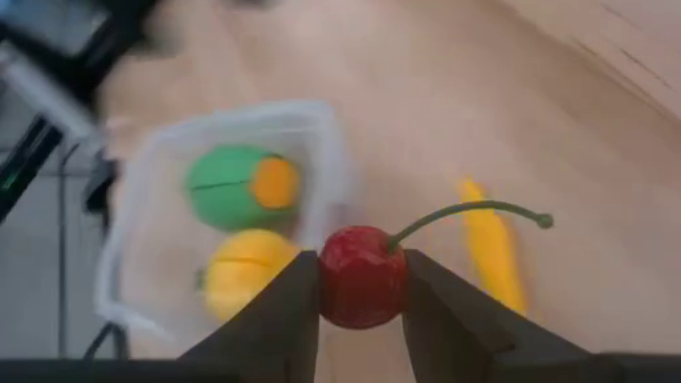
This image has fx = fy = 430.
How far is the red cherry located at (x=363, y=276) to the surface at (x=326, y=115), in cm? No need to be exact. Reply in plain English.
From the red cherry located at (x=363, y=276) to the surface at (x=326, y=115) it is 19 centimetres.
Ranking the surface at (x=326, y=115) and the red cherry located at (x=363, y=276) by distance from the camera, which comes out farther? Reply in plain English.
Of the pair the surface at (x=326, y=115) and the red cherry located at (x=363, y=276), the one farther out is the surface at (x=326, y=115).
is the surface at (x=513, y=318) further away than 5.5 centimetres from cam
yes
